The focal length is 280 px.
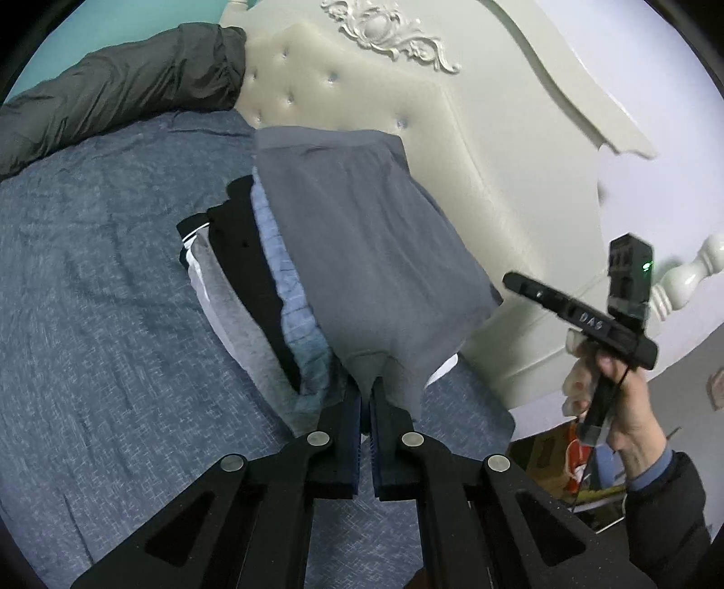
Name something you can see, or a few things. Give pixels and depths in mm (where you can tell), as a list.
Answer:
- dark grey quilt (113, 91)
- folded grey garment (362, 236): 186 mm
- cream tufted headboard (362, 104): 421 mm
- blue bed (91, 317)

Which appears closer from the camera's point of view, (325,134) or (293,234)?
(293,234)

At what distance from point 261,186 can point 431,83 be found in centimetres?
37.3

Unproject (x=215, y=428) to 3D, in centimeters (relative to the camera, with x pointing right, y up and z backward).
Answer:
(-18.2, -14.8, -28.6)

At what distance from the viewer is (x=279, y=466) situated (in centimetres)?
6.2

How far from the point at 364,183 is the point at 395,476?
0.214 meters

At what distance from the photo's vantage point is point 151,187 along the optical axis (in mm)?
402

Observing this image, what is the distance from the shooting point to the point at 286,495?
51mm

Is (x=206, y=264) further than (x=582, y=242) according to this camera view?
No

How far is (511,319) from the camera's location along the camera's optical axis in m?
0.459

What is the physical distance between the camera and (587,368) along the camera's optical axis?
21.8 centimetres

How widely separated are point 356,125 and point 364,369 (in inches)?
19.49

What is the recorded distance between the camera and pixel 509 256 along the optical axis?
40.1 centimetres

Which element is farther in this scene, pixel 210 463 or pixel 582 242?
pixel 582 242

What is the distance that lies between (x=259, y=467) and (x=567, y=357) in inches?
20.41

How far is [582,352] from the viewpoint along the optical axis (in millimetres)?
229

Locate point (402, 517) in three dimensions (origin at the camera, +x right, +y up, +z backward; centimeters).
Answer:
(5.6, -29.4, -30.8)

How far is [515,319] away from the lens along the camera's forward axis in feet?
1.489
